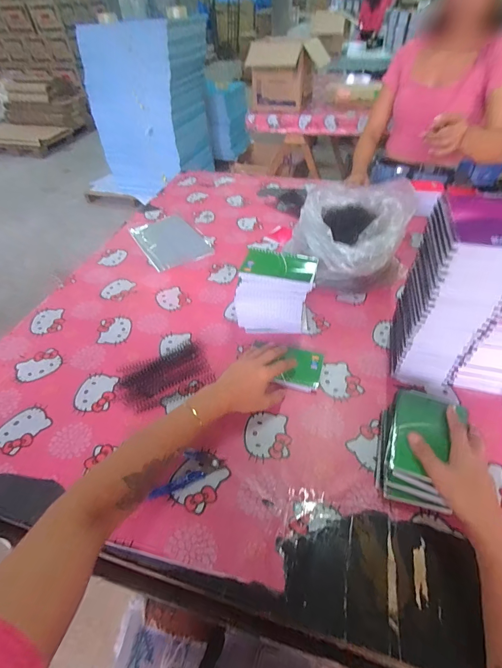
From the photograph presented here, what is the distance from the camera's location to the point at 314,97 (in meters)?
2.18

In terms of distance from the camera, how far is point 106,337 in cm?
69.6

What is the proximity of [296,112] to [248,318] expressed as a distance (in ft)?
6.16

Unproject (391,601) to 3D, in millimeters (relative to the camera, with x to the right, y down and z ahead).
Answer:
(164, 313, 381)

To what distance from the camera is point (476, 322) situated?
0.46 m

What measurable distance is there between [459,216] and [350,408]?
32.6 cm

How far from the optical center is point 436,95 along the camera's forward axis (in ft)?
3.35

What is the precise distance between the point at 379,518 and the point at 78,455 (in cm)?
45.5

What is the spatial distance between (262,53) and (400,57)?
1.06 metres

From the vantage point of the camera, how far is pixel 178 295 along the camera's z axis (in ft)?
2.56

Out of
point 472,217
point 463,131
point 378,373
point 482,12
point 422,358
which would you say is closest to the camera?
point 472,217

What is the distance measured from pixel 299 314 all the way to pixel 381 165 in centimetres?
89.7

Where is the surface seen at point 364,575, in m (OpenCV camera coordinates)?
(0.139, 0.295, 0.399)

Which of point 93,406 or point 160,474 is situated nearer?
point 160,474

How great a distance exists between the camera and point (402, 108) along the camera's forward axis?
3.585 feet

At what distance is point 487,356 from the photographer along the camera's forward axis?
1.739 ft

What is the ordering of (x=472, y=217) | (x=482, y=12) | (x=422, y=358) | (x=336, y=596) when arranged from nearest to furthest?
(x=336, y=596), (x=472, y=217), (x=422, y=358), (x=482, y=12)

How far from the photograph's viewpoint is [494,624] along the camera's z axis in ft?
1.05

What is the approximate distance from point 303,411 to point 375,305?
32.6cm

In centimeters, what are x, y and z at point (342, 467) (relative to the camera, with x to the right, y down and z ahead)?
(13.7, 20.0, 48.8)

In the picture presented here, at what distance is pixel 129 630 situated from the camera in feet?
1.67

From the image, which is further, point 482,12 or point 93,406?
point 482,12

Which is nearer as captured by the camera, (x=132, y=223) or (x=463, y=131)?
(x=463, y=131)
